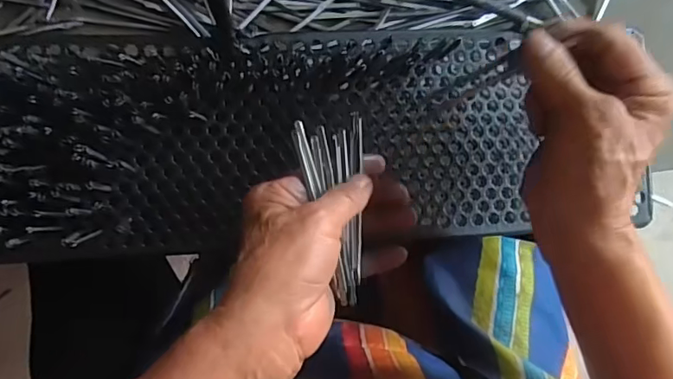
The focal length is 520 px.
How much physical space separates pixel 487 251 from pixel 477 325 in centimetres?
6.6

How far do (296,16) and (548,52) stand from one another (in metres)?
0.23

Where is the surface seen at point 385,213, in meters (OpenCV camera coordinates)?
(0.031, 0.015, 0.335)

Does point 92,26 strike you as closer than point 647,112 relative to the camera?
No

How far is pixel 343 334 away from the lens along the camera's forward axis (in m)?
0.44

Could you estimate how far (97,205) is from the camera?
0.34 meters

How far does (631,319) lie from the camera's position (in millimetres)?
278

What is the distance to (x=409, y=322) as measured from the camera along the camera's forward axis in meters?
0.47

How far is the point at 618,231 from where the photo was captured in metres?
0.28

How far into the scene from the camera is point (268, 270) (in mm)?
259

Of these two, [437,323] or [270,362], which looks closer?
[270,362]

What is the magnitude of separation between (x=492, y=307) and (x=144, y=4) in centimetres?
38.6

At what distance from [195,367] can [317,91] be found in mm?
197

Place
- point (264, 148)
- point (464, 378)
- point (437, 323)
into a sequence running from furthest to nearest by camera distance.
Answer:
1. point (437, 323)
2. point (464, 378)
3. point (264, 148)

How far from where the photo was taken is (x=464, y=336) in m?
0.44

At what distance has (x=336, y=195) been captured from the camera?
29.7 cm

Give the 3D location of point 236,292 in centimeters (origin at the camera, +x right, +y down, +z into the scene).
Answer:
(-4.9, 5.1, 25.7)

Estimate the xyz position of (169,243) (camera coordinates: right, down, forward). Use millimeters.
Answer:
(-113, 37, 355)

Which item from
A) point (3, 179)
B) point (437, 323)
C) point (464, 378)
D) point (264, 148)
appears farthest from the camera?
point (437, 323)

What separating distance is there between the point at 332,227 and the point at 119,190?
0.16 meters

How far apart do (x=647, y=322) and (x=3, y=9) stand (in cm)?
49.7

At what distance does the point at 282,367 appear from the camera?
0.26 meters

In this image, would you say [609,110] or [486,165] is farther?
[486,165]
